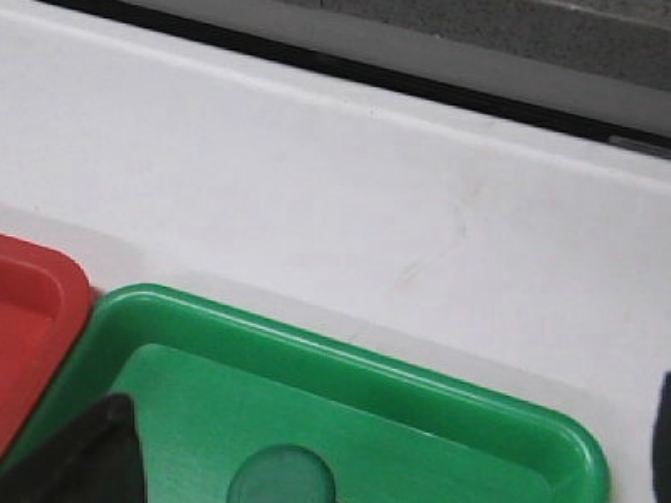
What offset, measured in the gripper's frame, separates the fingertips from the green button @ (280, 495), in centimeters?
left by 4.0cm, then down by 11.8cm, then forward by 13.6cm
